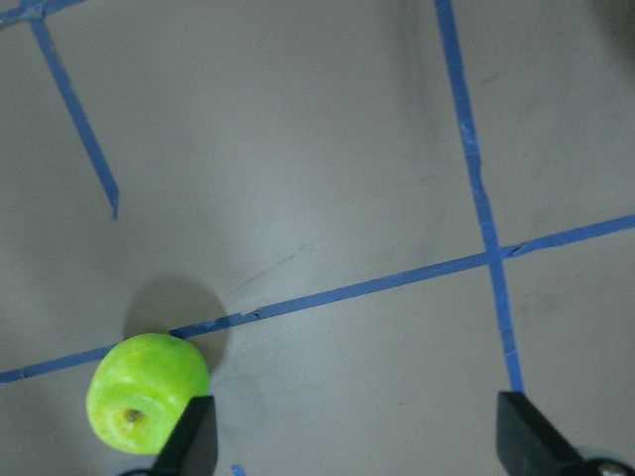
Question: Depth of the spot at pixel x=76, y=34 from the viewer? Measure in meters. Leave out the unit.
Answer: 0.283

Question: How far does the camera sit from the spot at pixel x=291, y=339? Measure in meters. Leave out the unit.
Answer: 0.354

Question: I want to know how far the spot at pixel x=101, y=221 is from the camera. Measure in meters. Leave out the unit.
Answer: 0.325

